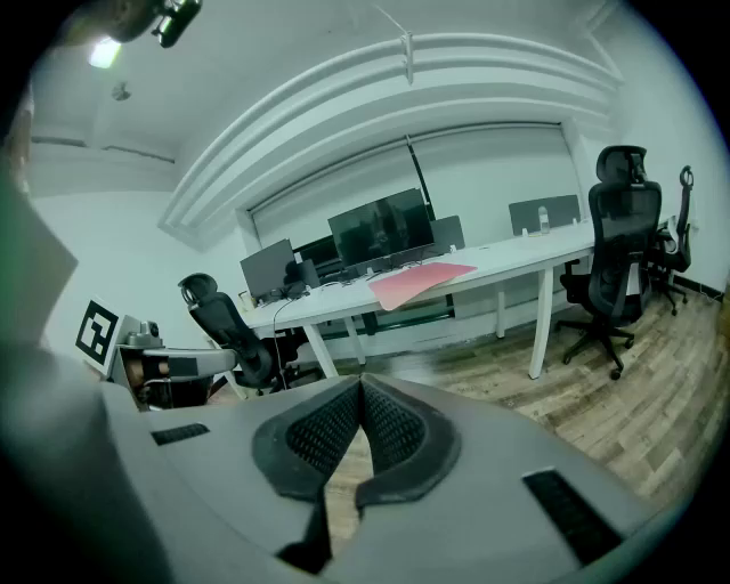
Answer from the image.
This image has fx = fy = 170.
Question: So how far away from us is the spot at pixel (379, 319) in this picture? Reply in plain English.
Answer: From where the picture was taken, the spot at pixel (379, 319) is about 74.2 in away.

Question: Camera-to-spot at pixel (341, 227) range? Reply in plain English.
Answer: From the viewpoint of this photo, the spot at pixel (341, 227) is 43.4 in away.

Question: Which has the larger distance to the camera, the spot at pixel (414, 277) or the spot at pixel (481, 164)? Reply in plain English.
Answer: Comparing the spot at pixel (414, 277) with the spot at pixel (481, 164), the object at greater depth is the spot at pixel (481, 164).

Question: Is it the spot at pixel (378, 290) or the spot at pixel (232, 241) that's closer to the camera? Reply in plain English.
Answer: Comparing the spot at pixel (378, 290) with the spot at pixel (232, 241), the nearer to the camera is the spot at pixel (378, 290).

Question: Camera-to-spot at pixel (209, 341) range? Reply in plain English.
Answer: Measured from the camera, the spot at pixel (209, 341) is 45.9 in away.

